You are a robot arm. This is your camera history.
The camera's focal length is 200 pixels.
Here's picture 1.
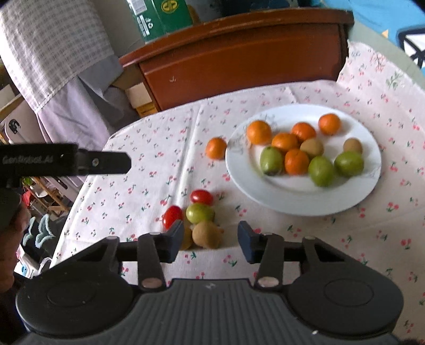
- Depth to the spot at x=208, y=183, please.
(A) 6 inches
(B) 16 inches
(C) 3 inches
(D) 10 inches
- D
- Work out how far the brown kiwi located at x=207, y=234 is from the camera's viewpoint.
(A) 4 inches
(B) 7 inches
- B
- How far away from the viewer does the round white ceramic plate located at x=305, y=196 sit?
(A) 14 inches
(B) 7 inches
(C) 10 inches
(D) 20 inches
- B
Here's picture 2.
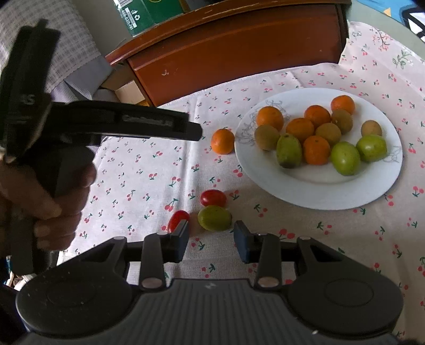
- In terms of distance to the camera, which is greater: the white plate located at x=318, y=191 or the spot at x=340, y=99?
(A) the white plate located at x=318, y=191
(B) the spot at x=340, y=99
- B
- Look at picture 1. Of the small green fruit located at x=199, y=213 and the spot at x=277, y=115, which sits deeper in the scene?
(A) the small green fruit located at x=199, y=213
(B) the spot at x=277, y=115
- B
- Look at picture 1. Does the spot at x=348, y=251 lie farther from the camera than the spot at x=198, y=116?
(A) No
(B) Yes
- A
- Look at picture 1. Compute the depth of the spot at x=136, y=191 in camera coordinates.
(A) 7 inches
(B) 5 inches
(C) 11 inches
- C
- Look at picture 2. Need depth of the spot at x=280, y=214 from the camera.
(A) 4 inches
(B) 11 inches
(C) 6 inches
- C
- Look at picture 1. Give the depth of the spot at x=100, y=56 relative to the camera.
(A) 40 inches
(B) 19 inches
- B
